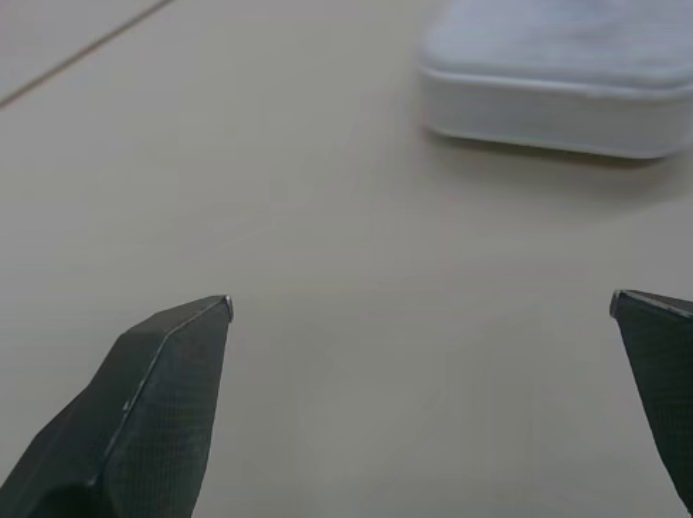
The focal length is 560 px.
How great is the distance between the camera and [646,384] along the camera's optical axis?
0.296 feet

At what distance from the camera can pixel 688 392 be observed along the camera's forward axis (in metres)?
0.077

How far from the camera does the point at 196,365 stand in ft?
0.275

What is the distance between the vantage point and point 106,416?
61 mm

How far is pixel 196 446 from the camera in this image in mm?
81

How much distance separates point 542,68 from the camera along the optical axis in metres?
0.149

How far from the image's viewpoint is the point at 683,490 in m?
0.079

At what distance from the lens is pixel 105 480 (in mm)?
56

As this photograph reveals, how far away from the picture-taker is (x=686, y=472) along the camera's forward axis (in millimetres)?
78

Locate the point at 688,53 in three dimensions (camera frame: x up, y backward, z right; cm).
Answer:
(5.3, -14.1, 8.8)
